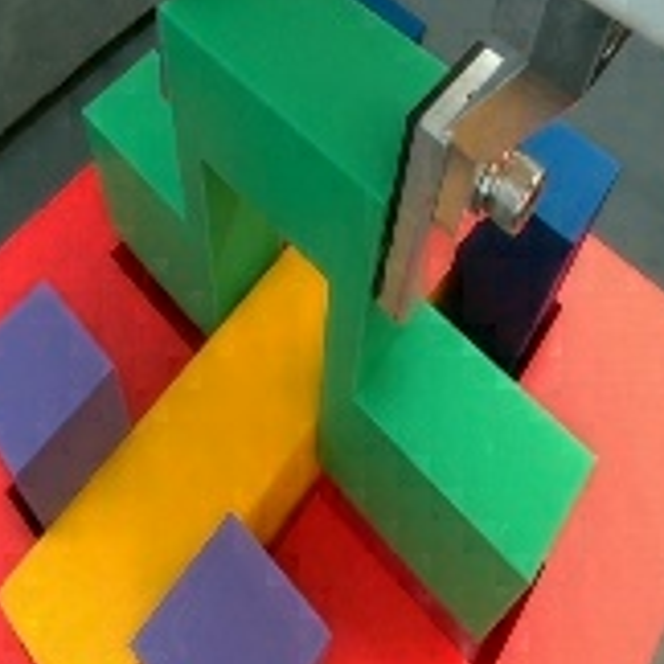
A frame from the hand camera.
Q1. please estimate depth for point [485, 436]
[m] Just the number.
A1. 0.162

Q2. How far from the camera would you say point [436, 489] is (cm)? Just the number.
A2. 15.6

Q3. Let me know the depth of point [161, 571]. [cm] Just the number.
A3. 15.9

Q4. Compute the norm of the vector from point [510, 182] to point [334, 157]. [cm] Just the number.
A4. 3.2

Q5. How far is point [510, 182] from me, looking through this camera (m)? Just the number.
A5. 0.106

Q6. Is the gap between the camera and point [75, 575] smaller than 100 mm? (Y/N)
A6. N

